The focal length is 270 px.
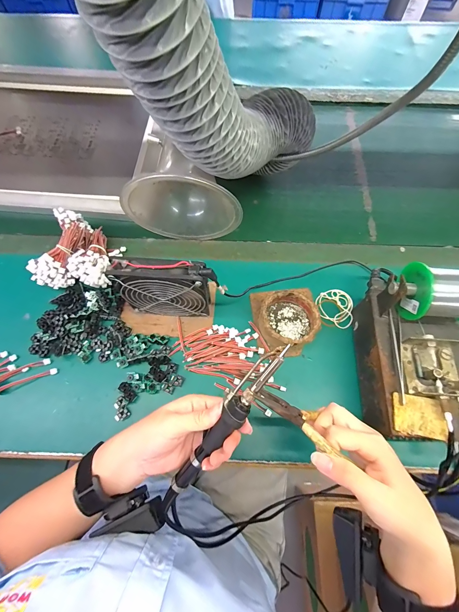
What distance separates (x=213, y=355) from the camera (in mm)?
397

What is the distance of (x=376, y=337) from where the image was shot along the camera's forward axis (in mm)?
350

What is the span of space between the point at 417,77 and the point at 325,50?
0.248 meters

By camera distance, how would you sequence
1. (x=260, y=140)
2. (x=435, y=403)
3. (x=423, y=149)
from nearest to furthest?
(x=435, y=403)
(x=260, y=140)
(x=423, y=149)

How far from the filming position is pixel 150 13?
173 mm

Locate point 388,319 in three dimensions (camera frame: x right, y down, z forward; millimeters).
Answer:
(208, 18, 354)

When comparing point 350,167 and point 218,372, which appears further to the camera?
point 350,167

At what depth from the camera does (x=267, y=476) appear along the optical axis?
504mm

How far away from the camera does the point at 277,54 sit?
732mm

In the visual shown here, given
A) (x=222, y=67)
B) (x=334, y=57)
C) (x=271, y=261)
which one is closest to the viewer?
(x=222, y=67)

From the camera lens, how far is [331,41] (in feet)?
2.417

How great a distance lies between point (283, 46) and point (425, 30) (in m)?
0.394

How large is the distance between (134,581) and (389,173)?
73.0cm

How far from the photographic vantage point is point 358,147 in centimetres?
59.0

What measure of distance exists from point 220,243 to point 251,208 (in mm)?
101

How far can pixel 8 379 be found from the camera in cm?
37.8

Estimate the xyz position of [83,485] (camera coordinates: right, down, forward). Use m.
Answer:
(-0.145, 0.177, 0.267)

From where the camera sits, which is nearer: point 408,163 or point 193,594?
point 193,594

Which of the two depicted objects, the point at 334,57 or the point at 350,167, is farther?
the point at 334,57

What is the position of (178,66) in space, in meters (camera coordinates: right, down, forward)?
(-0.039, -0.182, 0.206)

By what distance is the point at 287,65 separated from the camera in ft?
2.348

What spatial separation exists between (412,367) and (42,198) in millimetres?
661

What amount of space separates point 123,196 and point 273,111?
0.238m
